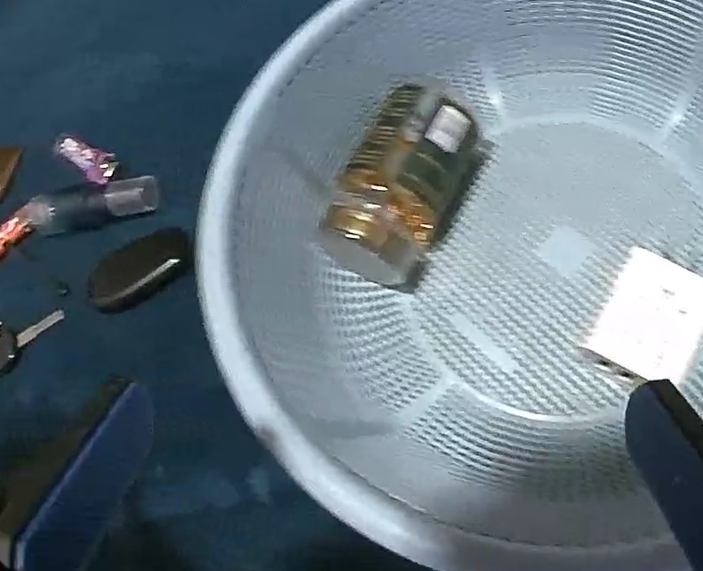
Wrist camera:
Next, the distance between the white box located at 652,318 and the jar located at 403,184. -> 111 millimetres
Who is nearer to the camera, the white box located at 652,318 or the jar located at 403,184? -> the white box
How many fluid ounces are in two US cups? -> 16 fluid ounces
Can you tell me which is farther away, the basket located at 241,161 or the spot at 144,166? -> the spot at 144,166
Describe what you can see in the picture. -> A pale round basket holding a container with a gold-coloured part and a white blocky object sits on a dark blue surface, with a key, a black oval object and other small items to its left and your gripper's jaws at the bottom.
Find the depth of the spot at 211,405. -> 255 millimetres
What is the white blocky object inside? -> It is inside the basket.
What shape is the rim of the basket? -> The rim of the basket is round.
